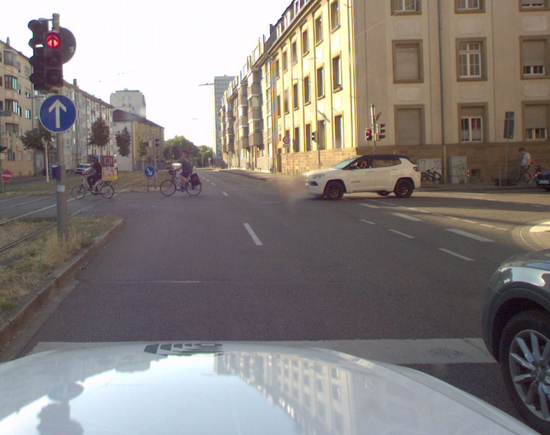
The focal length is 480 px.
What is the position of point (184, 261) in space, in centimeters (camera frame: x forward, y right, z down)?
(727, -140, 66)

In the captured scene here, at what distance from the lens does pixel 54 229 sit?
31.7ft

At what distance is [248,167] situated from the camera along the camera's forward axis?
6256cm

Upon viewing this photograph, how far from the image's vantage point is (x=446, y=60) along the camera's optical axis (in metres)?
26.5

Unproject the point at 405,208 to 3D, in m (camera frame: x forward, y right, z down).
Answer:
(15.11, 3.65, -0.31)

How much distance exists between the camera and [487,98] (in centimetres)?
2710

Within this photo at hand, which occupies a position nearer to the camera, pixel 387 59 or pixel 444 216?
pixel 444 216

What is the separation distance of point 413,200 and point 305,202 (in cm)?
353

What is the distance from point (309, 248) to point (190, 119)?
66.5 meters

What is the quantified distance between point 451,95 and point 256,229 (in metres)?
19.6

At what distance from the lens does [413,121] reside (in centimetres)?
2678

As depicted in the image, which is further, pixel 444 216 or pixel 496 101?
pixel 496 101

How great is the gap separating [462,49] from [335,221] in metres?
19.0

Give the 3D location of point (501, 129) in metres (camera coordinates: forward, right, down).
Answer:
(27.32, 11.37, -4.61)

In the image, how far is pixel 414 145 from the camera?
26.5 metres

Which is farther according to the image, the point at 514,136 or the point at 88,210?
the point at 514,136

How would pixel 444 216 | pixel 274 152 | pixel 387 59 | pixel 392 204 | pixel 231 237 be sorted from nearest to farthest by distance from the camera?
pixel 231 237 < pixel 444 216 < pixel 392 204 < pixel 387 59 < pixel 274 152

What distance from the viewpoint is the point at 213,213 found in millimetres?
13903

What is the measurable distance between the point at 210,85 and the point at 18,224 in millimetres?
32542

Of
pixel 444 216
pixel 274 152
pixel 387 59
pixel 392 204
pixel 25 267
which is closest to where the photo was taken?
pixel 25 267

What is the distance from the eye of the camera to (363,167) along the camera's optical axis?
18642 millimetres

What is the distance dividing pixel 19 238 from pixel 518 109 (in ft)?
85.8

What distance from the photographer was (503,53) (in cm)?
2692
